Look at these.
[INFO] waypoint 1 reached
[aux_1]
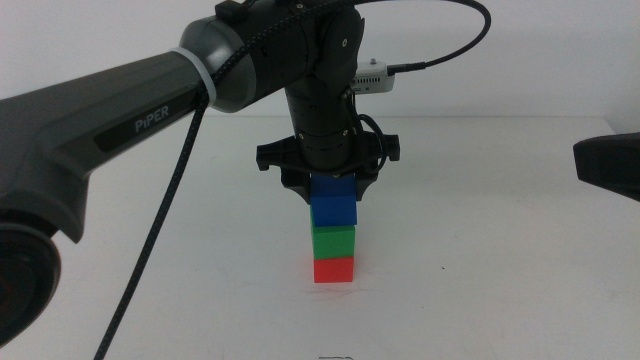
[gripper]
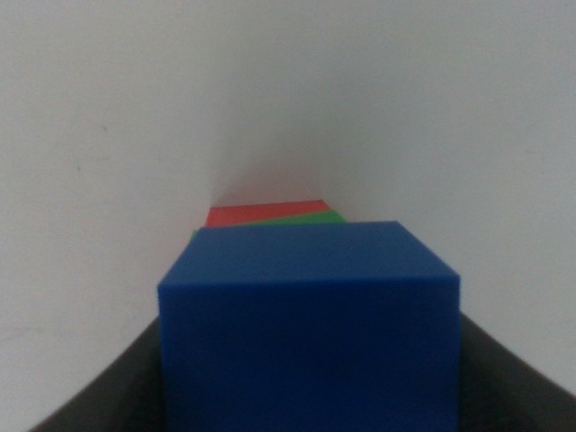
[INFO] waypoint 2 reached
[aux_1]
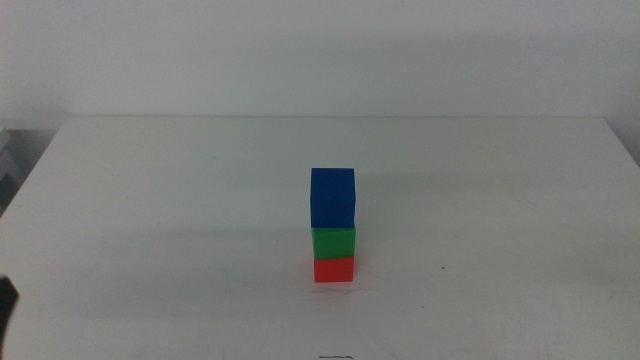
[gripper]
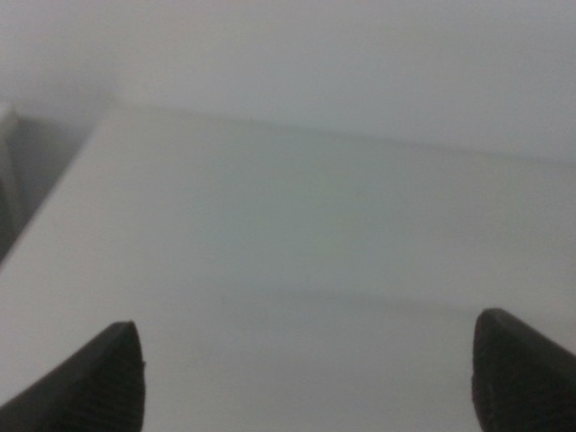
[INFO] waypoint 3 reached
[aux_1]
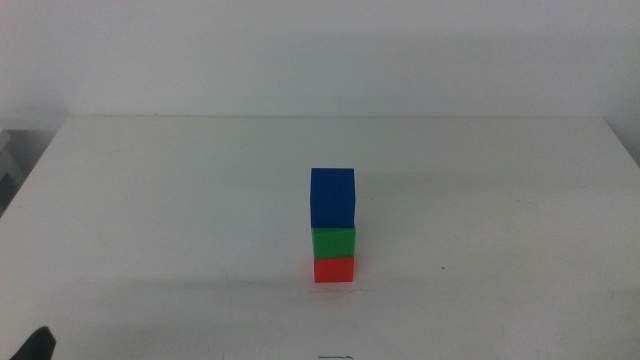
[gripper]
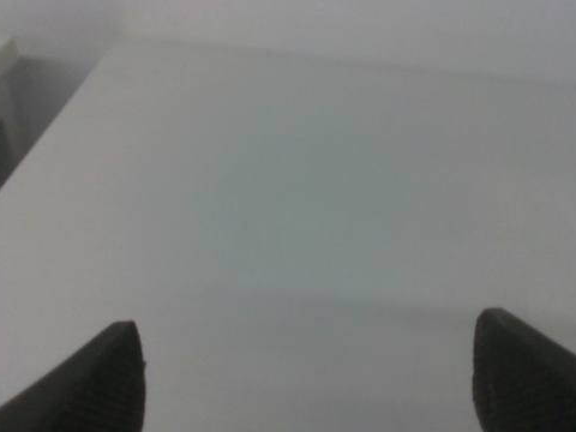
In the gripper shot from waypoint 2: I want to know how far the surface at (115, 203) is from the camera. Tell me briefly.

Somewhere near 51.9 cm.

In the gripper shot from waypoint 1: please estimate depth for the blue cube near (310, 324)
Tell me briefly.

I'd estimate 9.5 cm.

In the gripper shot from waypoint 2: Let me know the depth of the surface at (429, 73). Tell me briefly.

Maybe 61.0 cm.

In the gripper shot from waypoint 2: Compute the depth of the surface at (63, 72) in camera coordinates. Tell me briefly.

Estimated at 63.5 cm.

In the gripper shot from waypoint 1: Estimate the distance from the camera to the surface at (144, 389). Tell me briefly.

Its depth is about 9.0 cm.

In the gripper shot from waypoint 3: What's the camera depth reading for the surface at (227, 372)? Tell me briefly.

Depth: 28.5 cm.

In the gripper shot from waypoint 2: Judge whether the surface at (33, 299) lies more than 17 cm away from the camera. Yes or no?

yes

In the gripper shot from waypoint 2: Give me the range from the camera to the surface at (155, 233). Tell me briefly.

The surface at (155, 233) sits about 48.9 cm away.

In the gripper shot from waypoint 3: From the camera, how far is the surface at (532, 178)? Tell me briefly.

Close to 45.8 cm.

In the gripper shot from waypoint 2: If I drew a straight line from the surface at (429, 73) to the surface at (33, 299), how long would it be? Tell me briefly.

Roughly 45.9 cm.

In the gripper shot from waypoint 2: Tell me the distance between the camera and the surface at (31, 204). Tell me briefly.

Roughly 75.1 cm from the viewpoint.

